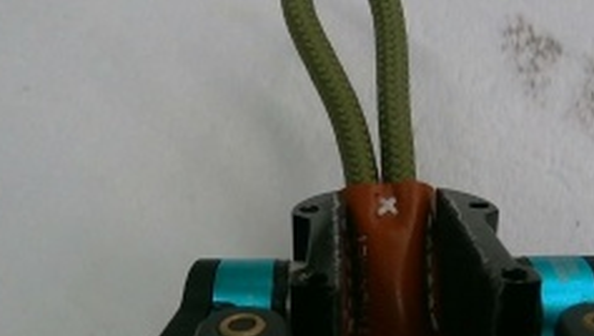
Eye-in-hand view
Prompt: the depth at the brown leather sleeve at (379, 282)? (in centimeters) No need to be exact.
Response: 10 cm.

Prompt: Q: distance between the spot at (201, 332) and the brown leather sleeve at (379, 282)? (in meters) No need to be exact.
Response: 0.04 m.

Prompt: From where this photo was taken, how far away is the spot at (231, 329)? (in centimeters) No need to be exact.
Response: 7 cm.

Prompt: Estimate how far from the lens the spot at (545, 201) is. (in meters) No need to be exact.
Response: 0.14 m.

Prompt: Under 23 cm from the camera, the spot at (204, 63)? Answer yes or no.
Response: Yes.

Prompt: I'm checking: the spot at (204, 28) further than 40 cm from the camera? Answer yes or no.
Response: No.

